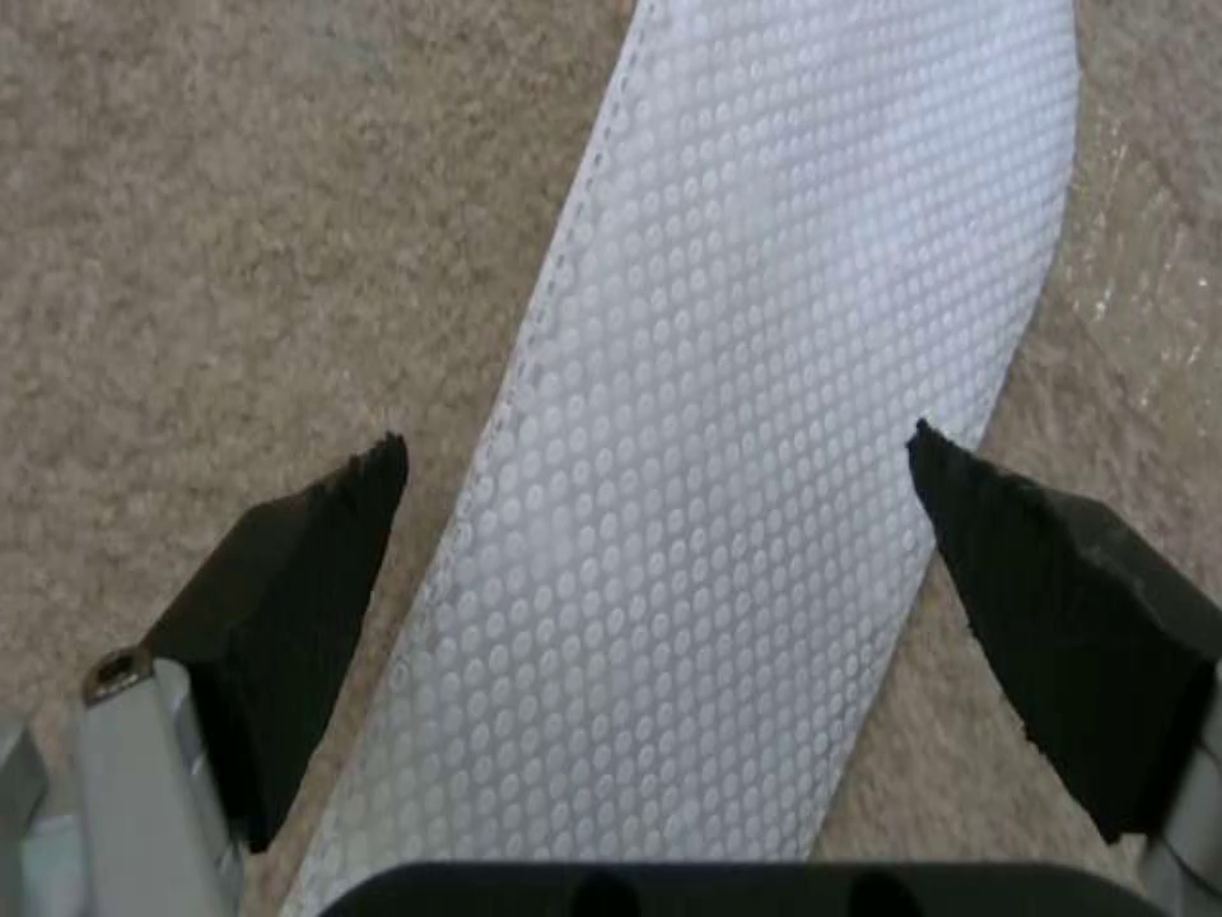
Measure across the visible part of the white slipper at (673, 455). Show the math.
True span ≈ 10.4 cm
Edges: (502, 389), (929, 556)
Span in pixels = sqrt((929 - 502)^2 + (556 - 389)^2) = 458 px
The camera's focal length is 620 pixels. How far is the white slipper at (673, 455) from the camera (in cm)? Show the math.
Depth = focal length * true span / span in pixels = 620 * 10.4 / 458 = 14.1 cm
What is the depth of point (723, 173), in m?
0.137
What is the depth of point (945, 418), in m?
0.149
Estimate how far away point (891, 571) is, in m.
0.144
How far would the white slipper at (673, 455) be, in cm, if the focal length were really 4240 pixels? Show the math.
Depth = focal length * true span / span in pixels = 4240 * 10.4 / 458 = 96.3 cm
